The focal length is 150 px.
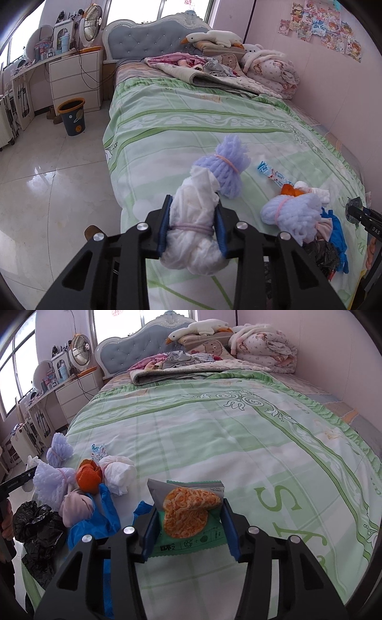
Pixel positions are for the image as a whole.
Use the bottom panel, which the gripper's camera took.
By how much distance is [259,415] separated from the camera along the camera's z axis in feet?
1.071

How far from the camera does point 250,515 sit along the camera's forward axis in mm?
150

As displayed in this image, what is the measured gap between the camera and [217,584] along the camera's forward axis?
3.97 inches

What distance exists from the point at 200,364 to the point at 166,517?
2.949 ft

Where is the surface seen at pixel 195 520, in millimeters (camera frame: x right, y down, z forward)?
(2, 40, 100)

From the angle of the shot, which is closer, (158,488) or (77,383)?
(158,488)

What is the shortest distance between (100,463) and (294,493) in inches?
11.03

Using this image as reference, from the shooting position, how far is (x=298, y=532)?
125 millimetres

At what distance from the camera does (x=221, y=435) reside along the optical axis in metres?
0.264

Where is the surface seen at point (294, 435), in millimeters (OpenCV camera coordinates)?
(227, -64, 261)

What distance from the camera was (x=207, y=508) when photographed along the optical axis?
104mm

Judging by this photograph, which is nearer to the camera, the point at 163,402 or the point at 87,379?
the point at 163,402

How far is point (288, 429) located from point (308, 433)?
62 millimetres

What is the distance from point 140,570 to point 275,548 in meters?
0.121

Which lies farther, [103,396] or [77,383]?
[77,383]

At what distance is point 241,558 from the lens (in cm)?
6.1

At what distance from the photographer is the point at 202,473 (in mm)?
197
